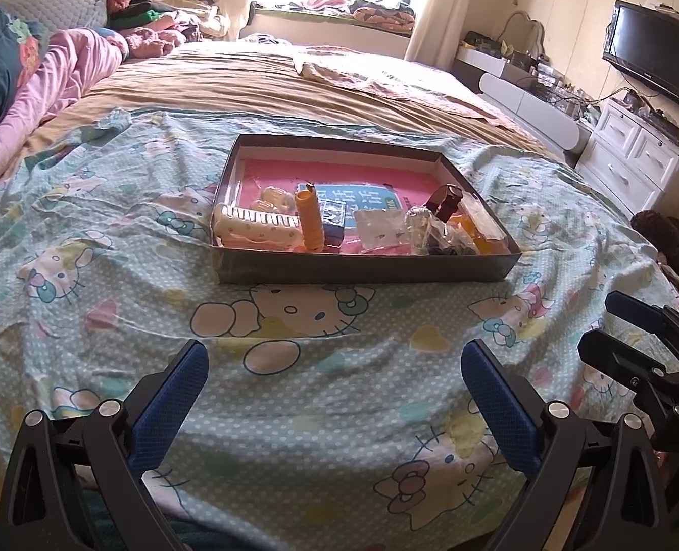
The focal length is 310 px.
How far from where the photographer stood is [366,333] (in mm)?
234

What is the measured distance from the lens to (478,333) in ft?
0.82

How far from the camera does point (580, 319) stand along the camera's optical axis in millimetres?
282

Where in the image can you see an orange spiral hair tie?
(311, 217)

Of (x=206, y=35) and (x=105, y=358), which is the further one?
(x=206, y=35)

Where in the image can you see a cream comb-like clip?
[254, 230]

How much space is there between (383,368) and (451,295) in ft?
0.36

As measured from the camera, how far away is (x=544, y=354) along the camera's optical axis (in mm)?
242

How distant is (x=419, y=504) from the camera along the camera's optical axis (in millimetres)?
163

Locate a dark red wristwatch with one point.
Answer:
[445, 199]

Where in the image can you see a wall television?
(658,56)

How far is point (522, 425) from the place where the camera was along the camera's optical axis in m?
0.07

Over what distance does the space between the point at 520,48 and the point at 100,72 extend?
321.6 cm

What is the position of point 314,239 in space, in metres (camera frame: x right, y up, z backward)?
(-0.021, 0.030, -0.260)

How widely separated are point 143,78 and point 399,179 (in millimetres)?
909

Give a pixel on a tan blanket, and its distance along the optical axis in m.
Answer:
[284,84], 0.723 m

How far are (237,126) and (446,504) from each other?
1.886 feet

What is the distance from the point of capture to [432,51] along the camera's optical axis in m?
2.22

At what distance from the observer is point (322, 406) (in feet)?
0.62

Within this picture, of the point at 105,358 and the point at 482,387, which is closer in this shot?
the point at 482,387

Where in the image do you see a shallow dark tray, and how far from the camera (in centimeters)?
(364, 268), 25.6 centimeters

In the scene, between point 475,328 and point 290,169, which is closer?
point 475,328

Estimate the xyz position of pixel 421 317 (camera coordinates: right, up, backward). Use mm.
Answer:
(69, -36, -258)
